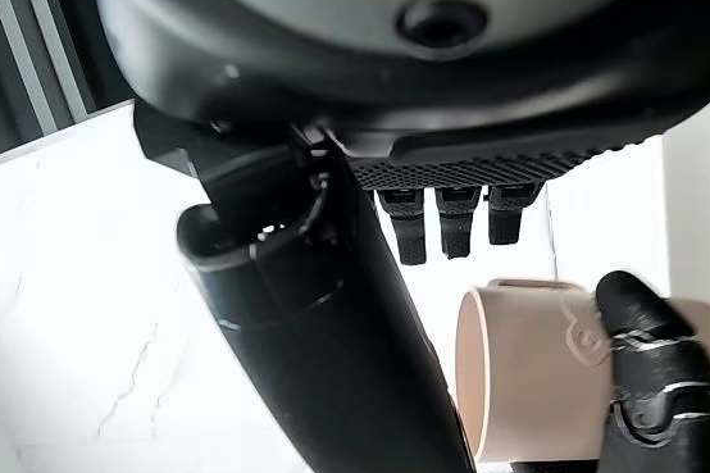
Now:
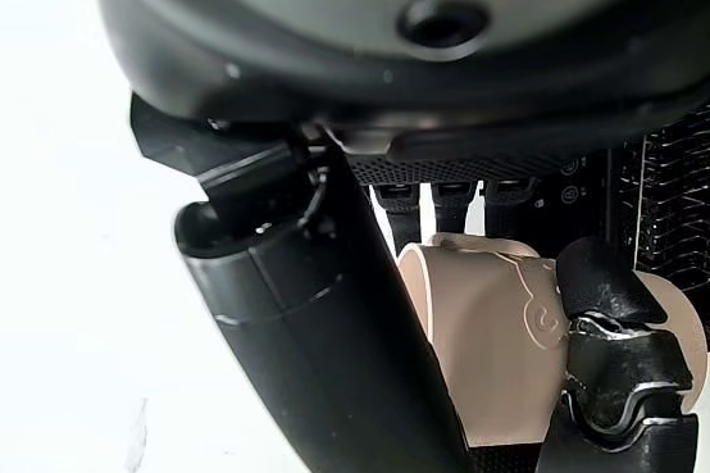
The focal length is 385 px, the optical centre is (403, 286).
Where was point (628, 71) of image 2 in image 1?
on the gripper
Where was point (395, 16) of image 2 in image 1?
on the gripper
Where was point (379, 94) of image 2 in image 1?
on the gripper
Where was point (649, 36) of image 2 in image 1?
on the gripper
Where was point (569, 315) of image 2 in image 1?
moved
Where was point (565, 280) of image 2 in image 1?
moved
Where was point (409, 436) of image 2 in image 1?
on the gripper
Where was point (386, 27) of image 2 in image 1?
on the gripper
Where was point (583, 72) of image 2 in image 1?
on the gripper
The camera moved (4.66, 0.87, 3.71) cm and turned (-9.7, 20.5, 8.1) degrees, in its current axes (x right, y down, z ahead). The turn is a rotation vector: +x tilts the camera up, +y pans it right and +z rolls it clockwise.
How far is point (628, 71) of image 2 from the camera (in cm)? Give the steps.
Match in image 1: it moves with the camera, so can't triangulate
Estimated depth ≈ 4.7 cm
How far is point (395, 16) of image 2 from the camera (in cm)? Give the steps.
Match in image 1: it moves with the camera, so can't triangulate
Estimated depth ≈ 4.1 cm
